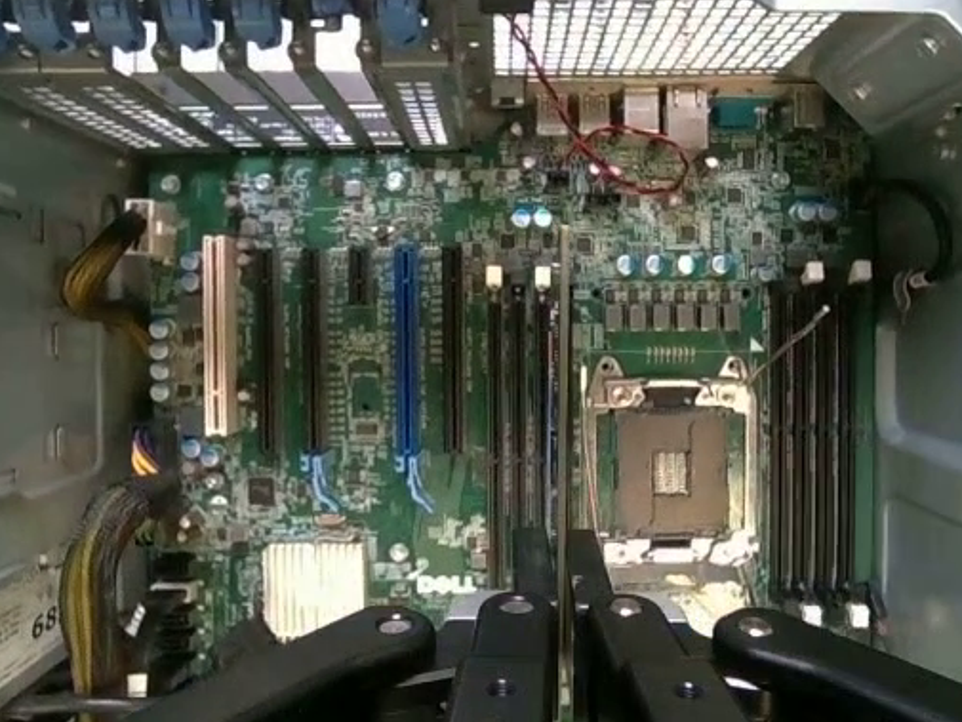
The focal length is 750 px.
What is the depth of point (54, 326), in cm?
27.6
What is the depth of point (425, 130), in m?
0.294
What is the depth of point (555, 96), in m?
0.310
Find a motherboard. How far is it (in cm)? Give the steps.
Location: (406, 341)
Endpoints: (152, 396), (819, 358)
Apparent size = sqrt((819 - 152)^2 + (396 - 358)^2) = 668 px
Real size: about 29.3 cm
Distance = focal length * real size / apparent size = 750 * 29.3 / 668 = 32.9 cm
